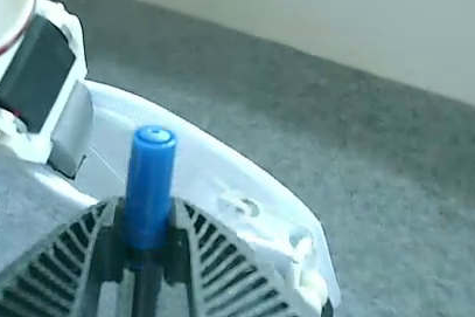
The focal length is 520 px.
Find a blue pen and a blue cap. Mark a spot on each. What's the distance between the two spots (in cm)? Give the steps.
Blue pen: at (147, 205), depth: about 11.8 cm
Blue cap: at (153, 146), depth: about 11.5 cm
Gap across the image: about 1.3 cm
Depth gap = 11.8 - 11.5 = 0.3 cm
Distance = sqrt(gap across the image^2 + depth gap^2) = sqrt(1.3^2 + 0.3^2) = 1.3 cm
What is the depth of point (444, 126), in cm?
43.9
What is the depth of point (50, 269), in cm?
10.0
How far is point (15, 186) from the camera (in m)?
0.448
